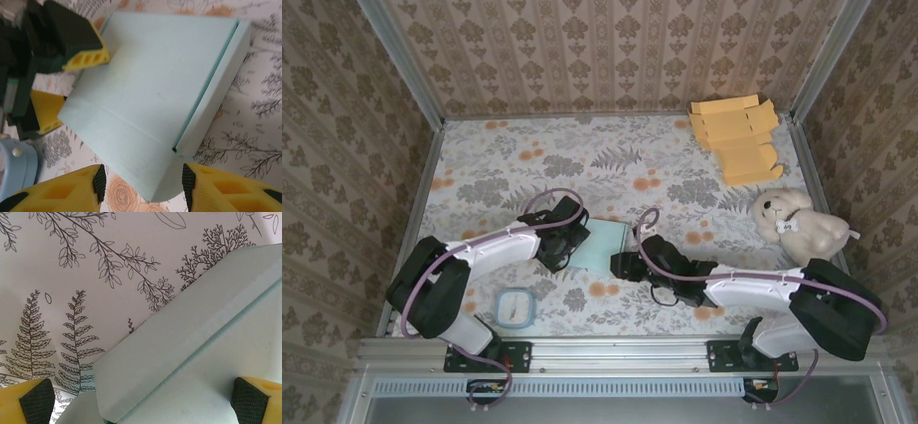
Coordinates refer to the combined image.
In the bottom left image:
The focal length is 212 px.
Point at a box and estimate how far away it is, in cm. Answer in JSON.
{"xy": [201, 320], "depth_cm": 8.0}
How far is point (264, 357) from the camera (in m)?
0.090
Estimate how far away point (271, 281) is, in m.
0.081
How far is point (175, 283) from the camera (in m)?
0.114
